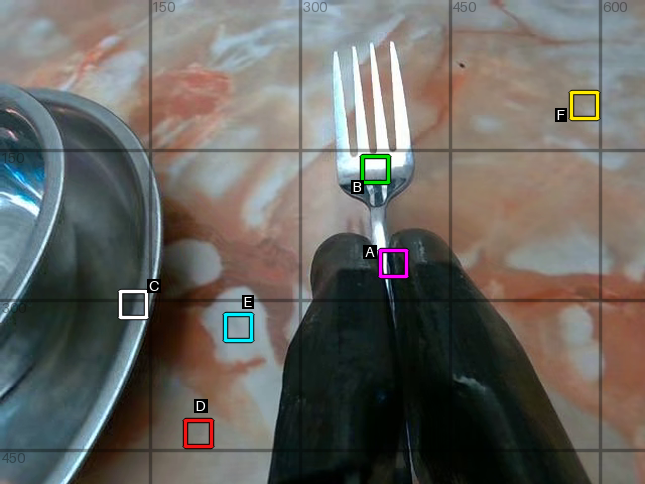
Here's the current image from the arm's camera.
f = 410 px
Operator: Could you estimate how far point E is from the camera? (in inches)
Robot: 5.5
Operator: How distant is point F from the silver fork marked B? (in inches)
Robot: 4.8
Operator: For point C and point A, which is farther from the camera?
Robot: point C
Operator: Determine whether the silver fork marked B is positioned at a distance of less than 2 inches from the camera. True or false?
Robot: False.
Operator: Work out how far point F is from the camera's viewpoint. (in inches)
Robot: 7.1
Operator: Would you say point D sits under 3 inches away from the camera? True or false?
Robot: False.
